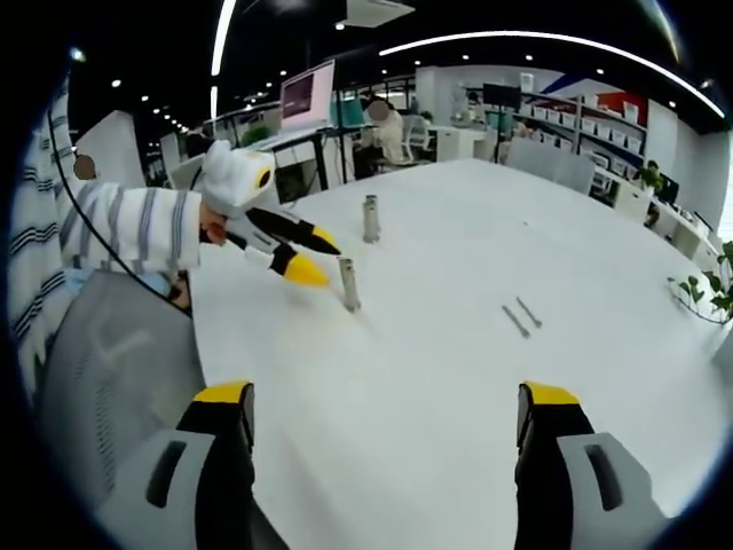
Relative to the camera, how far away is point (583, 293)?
0.260 m

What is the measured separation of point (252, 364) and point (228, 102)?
5.696 m

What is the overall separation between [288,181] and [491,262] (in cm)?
229.1

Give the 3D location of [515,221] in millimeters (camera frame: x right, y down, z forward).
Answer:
(287, -120, 440)

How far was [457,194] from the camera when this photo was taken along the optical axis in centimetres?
56.8

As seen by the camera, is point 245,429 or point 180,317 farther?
point 180,317

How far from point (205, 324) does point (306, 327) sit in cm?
15.1

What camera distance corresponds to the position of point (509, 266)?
0.320m

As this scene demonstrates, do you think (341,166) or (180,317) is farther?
(341,166)

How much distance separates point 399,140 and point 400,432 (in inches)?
98.75

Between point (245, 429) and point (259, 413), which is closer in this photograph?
point (245, 429)

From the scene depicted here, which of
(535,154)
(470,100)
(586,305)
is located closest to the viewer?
(586,305)

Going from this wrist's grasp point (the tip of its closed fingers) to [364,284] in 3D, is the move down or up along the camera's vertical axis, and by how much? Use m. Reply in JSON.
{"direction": "up", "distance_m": 0.055}

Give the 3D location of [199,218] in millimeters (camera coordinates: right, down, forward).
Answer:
(-206, -70, 218)

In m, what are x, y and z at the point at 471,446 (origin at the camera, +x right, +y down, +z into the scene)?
(0.072, 0.129, 0.146)

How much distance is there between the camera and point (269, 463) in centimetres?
13.8

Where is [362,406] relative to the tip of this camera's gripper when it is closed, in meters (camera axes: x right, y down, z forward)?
(-0.017, 0.044, 0.058)

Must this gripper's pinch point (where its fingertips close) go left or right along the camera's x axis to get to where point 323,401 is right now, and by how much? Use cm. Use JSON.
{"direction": "left", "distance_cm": 5.1}

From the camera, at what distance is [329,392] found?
0.194 metres

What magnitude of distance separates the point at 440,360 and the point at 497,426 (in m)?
0.084

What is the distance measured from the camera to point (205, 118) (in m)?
3.176

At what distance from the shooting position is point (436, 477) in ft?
0.425

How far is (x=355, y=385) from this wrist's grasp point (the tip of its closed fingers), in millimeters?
83

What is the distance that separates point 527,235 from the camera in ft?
1.289

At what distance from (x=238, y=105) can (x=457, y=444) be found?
5.835 metres

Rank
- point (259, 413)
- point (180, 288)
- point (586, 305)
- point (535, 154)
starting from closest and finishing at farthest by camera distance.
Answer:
point (259, 413)
point (586, 305)
point (180, 288)
point (535, 154)

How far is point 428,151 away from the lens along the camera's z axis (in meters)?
3.241
